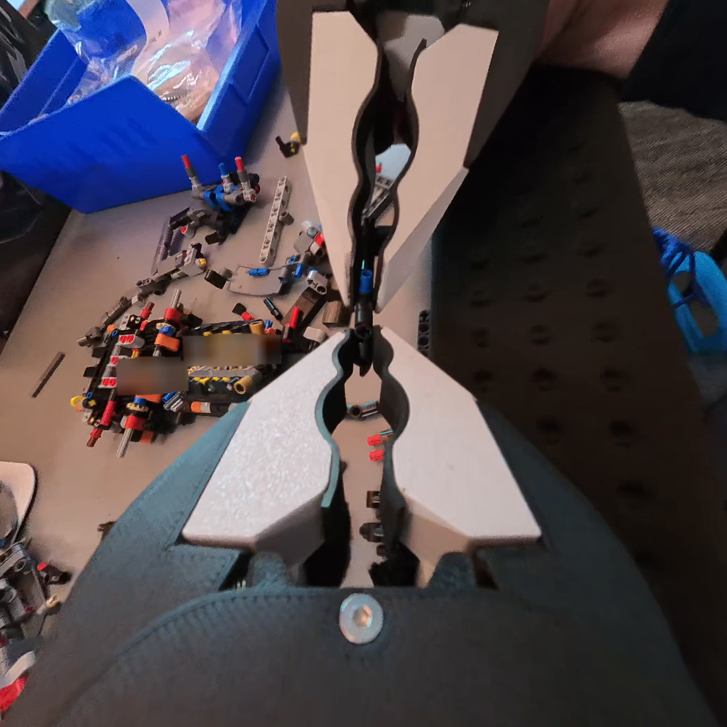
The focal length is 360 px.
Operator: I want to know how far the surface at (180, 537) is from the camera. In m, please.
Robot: Around 0.063 m
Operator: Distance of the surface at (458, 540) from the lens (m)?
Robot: Around 0.062 m
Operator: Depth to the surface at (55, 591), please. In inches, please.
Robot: Around 9.4 in
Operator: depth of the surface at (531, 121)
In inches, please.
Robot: Around 8.0 in
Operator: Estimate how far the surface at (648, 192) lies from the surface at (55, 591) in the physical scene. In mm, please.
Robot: Around 1304 mm
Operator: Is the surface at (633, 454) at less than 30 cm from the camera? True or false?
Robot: True
